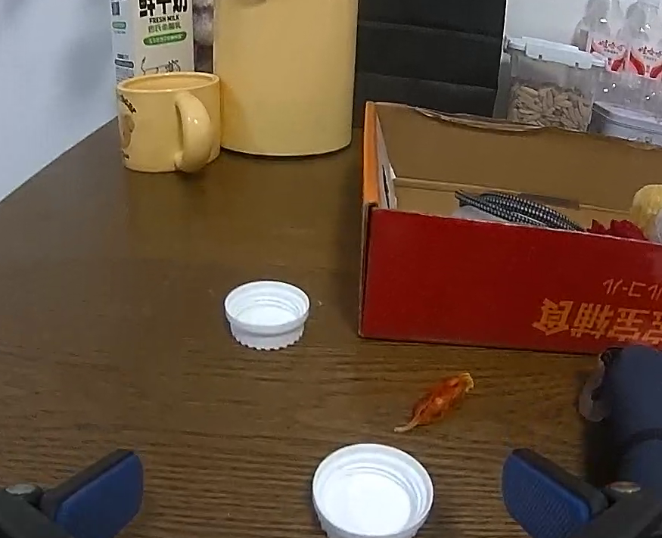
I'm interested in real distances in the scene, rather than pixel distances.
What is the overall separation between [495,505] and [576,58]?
542mm

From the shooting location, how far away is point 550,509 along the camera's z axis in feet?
0.347

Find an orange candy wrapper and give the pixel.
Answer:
(441,401)

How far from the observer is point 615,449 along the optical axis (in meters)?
0.192

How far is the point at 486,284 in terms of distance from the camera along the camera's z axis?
0.259 m

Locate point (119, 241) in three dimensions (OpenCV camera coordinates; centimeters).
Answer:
(-14.5, -2.0, 37.0)

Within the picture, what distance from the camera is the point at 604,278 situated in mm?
251

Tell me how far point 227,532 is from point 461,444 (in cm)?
10.2

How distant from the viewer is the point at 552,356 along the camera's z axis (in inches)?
10.90

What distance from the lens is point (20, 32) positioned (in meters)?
0.714

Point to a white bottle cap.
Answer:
(371, 506)

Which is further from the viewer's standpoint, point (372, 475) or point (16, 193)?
point (16, 193)

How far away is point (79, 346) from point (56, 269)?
0.306ft

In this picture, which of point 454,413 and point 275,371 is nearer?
point 454,413

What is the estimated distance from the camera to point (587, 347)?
27.4 centimetres

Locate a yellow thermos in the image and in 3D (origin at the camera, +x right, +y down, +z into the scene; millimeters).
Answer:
[286, 13], at (-39, -227, 466)

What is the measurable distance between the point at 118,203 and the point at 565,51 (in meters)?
0.494

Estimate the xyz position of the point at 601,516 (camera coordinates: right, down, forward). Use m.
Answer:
(0.046, 0.041, 0.080)

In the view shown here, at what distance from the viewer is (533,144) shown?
44.9cm

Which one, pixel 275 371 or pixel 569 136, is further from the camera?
pixel 569 136
